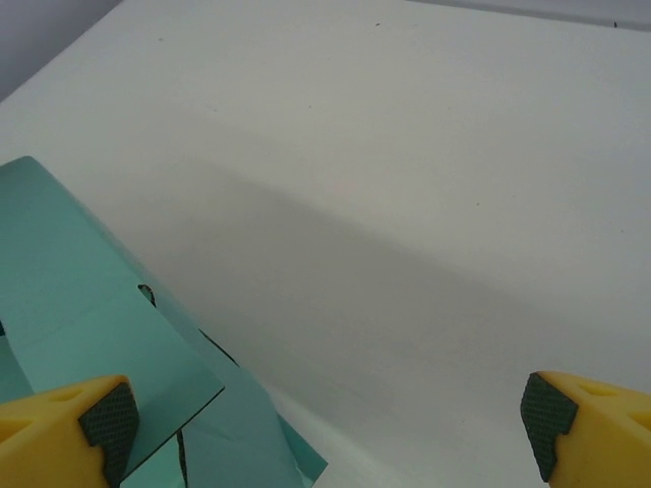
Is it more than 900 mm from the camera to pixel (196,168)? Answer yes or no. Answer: no
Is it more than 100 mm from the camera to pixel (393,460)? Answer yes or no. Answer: yes
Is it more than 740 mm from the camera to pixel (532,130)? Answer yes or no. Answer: no
